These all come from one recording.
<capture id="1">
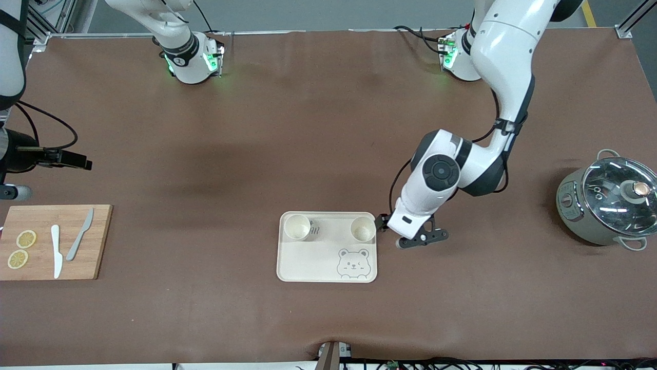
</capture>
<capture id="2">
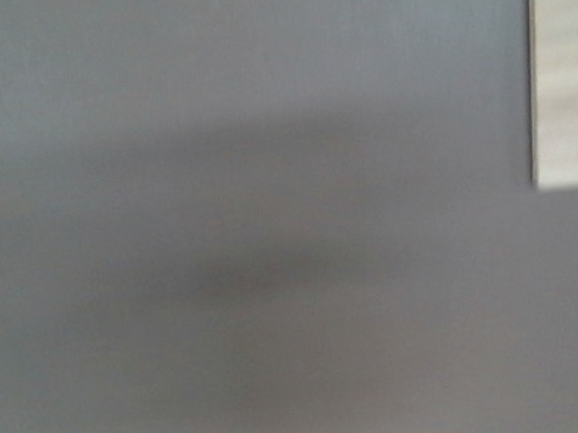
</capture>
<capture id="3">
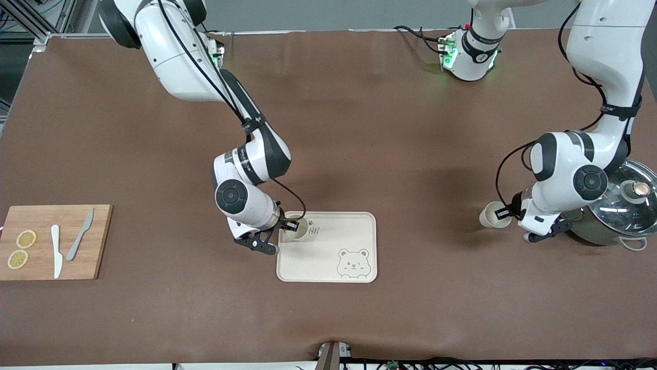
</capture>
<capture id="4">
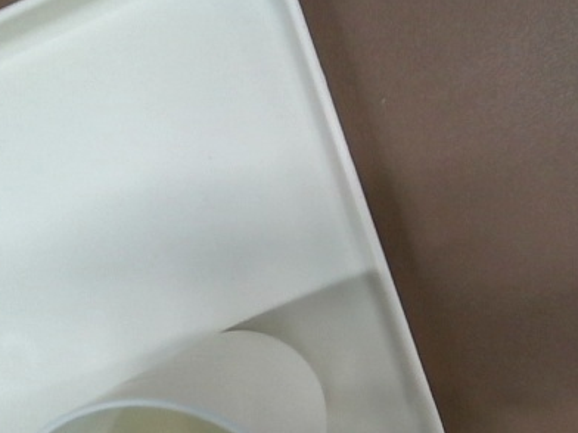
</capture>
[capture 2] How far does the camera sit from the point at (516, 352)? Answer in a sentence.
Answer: The point at (516, 352) lies at roughly 49.8 cm from the camera.
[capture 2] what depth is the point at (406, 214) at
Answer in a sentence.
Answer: The range from the camera to the point at (406, 214) is 48.1 cm.
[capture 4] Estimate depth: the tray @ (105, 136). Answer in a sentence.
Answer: From where the picture was taken, the tray @ (105, 136) is about 20.7 cm away.
